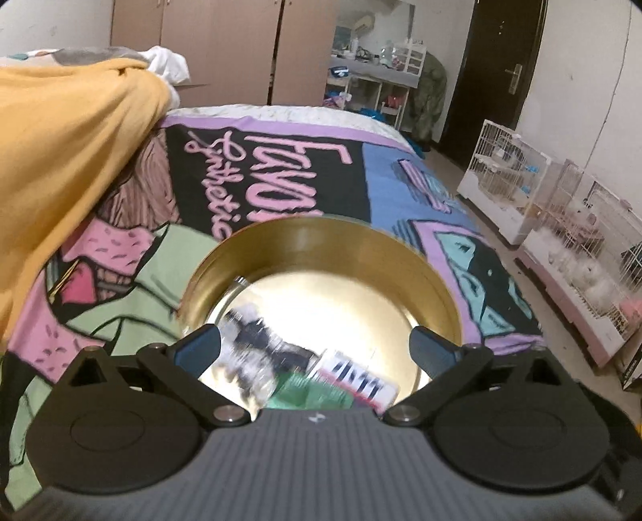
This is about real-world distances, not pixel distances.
The spot at (444, 17) lies at a distance from the spot at (166, 100) of about 2933 mm.
In this image, the depth of the spot at (231, 364) is roughly 277 mm.
Measured from the camera, the spot at (444, 17) is 2060 mm away.
Of the two, the spot at (140, 211) and the spot at (249, 270), the farther is the spot at (140, 211).
The distance from the camera to the spot at (557, 331) comes out to 1045 mm.
The camera is separated from the spot at (113, 323) by 285 mm.
The spot at (166, 100) is at a depth of 643 mm.
